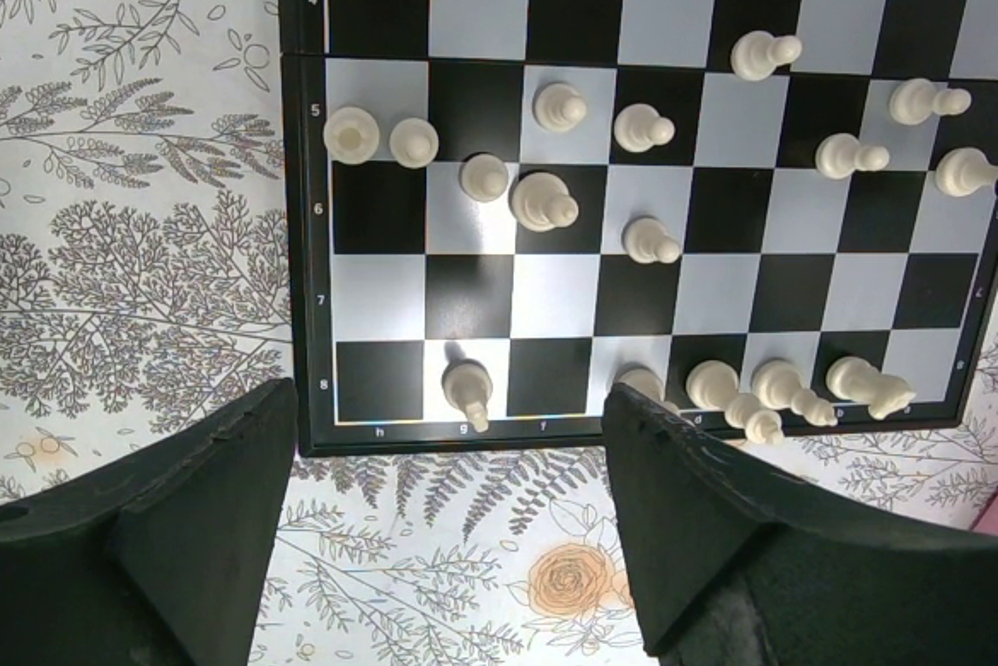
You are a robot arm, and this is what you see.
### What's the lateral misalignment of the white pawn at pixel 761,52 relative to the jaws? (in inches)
Measured left/right from the fingertips, the white pawn at pixel 761,52 sits 4.0 in to the right.

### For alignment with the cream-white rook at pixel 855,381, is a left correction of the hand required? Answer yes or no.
no

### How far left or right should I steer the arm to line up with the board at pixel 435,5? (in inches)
Relative to the jaws, the side-to-side position of the board is 0.2 in to the left.

